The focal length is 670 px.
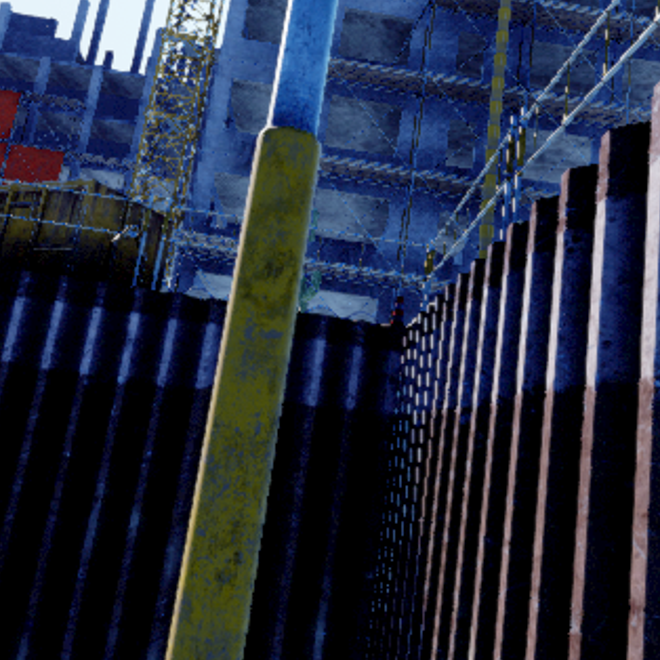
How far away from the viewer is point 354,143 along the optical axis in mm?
31927

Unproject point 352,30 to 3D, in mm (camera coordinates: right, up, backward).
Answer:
(1018, 13495, -29524)

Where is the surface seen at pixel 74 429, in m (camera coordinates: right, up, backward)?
(-3.25, -1.25, -8.81)

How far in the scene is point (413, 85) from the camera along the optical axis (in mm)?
26084

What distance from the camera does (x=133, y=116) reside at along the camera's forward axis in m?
55.5

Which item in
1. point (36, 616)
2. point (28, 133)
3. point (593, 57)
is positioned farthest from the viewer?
point (28, 133)

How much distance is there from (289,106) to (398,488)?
762 centimetres

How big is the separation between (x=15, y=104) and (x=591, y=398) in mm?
54277

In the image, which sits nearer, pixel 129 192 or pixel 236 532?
pixel 236 532

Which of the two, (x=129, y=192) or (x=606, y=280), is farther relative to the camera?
(x=129, y=192)

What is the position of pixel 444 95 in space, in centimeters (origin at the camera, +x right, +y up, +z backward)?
(464, 949, -2648)

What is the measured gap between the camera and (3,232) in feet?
35.8

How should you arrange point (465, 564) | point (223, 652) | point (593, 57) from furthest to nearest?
point (593, 57), point (465, 564), point (223, 652)

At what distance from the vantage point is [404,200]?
25.9 metres

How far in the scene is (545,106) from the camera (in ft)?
85.6

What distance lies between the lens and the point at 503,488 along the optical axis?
4.28m

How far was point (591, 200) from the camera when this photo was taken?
3.51 m

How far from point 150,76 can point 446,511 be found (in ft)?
173

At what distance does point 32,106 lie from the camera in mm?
50886

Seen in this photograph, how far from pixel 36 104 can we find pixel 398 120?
3430 cm

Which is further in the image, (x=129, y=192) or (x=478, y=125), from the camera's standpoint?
(x=129, y=192)

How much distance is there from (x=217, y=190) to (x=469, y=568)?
26.5m

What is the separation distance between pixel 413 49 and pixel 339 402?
2219cm
